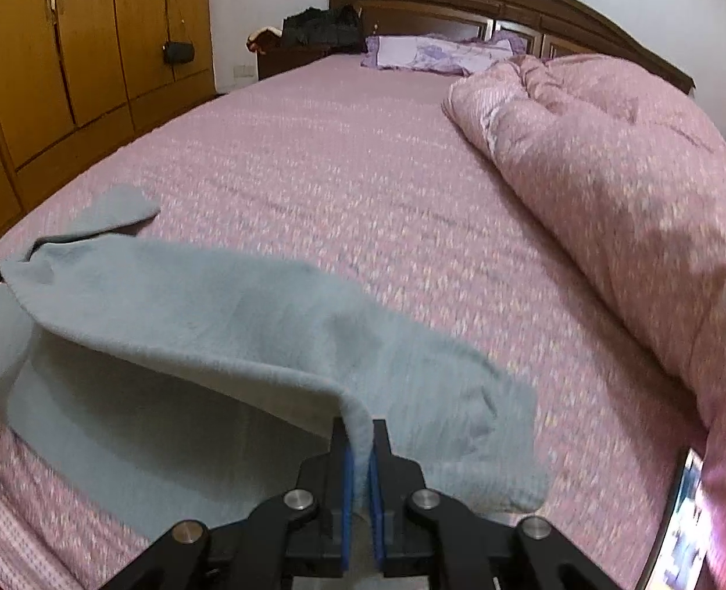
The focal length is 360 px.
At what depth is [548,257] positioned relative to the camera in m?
0.354

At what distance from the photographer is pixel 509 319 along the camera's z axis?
28.8 cm

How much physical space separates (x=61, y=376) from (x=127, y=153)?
57.9cm

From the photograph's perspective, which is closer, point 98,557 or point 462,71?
point 98,557

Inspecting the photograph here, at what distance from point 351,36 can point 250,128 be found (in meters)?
1.343

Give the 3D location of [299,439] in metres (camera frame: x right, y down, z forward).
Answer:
(-0.036, 0.080, 0.185)

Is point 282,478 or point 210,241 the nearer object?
point 282,478

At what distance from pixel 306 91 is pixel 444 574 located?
42.28 inches

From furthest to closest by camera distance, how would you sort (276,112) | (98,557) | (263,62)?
(263,62) → (276,112) → (98,557)

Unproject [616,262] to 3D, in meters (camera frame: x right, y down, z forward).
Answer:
(0.217, -0.035, 0.248)

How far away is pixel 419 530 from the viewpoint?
0.212ft

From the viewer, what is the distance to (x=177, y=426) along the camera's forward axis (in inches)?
7.63

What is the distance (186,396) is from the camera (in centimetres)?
20.4

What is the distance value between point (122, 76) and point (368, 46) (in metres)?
1.345

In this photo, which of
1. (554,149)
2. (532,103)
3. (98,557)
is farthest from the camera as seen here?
(532,103)

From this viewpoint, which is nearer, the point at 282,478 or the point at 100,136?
the point at 282,478

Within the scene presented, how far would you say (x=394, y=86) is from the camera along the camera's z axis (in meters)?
1.002

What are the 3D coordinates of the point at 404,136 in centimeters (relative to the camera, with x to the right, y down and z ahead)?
(7.7, -29.5, 60.9)

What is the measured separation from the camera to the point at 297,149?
53.2 centimetres

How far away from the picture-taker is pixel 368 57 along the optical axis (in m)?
1.404

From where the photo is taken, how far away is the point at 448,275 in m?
0.323

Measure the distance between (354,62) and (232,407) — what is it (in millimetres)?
1624

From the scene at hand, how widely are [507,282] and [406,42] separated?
1662 millimetres
